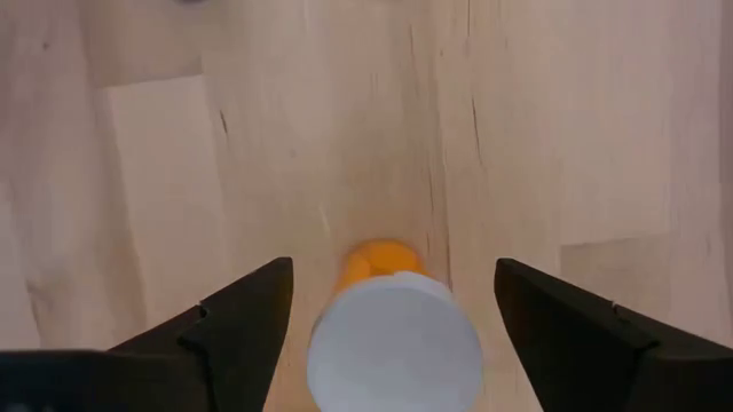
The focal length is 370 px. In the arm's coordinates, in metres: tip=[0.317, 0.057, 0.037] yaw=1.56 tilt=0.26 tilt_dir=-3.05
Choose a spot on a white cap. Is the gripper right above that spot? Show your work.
White cap: at (393, 340)
Spot straight below the gripper: (399, 271)
Offset right in the picture ≈ -0.003 m
Offset up in the picture ≈ -0.012 m
Picture right, in the arm's axes = (cos(yaw), sin(yaw)) = (cos(1.56), sin(1.56)) = (0.011, 1.000)
Picture up, in the arm's axes = (-sin(yaw), cos(yaw)) = (-1.000, 0.011)
Move = offset right × picture right + offset up × picture up = -0.003 × (0.011, 1.000) + (-0.012) × (-1.000, 0.011) = (0.012, -0.003) m
Target = tip + move = (0.317, 0.057) + (0.012, -0.003) = (0.329, 0.054) m
Length of the move = √(0.012² + (-0.003)²) = 0.012 m
Lined up (within 0.02 m)? 0.012 < 0.02, so yes
